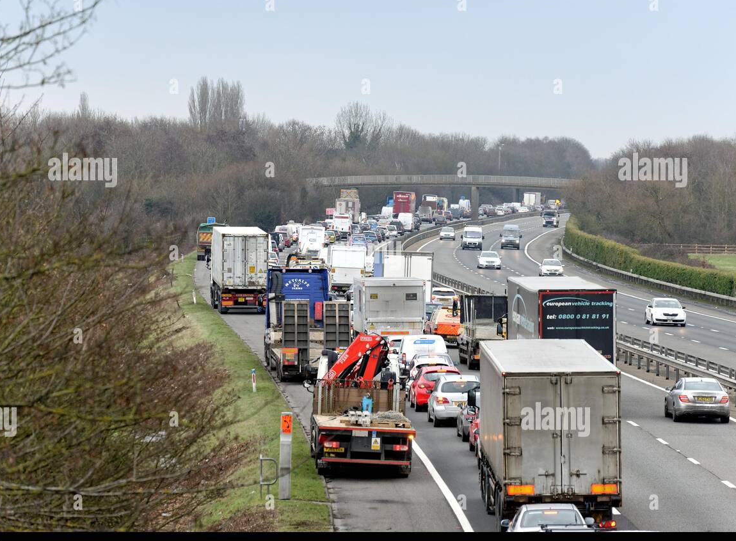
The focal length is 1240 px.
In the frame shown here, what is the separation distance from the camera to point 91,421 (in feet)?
38.3

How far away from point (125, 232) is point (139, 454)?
12.8ft

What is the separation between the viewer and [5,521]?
38.1ft

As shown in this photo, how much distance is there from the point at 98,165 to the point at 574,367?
909cm

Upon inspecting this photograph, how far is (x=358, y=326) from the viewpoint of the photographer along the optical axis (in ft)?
152

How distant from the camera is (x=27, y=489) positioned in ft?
33.2

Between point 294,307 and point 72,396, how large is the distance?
86.8 ft

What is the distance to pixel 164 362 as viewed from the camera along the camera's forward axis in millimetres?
15096

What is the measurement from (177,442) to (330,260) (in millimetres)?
51332

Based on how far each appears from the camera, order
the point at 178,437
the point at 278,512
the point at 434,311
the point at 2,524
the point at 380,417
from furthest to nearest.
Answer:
1. the point at 434,311
2. the point at 380,417
3. the point at 278,512
4. the point at 178,437
5. the point at 2,524

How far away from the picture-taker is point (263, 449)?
2705 centimetres

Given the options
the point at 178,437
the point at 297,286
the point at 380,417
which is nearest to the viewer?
the point at 178,437

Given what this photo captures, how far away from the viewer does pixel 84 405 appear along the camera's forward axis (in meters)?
12.4

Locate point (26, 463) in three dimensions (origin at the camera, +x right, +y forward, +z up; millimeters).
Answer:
(-3200, 11573, -1814)

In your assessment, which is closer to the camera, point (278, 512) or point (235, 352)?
point (278, 512)

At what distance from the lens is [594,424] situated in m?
19.5

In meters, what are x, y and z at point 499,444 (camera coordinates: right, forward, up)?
(2.11, 19.80, -2.79)

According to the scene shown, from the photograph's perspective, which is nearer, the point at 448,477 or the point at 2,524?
the point at 2,524

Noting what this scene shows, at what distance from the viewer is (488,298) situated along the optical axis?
45871mm

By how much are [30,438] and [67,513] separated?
0.78 metres

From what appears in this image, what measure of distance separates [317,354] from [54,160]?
1073 inches

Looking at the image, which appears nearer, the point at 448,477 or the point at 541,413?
the point at 541,413

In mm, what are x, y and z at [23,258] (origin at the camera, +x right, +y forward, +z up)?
(-3128, 11225, 113)
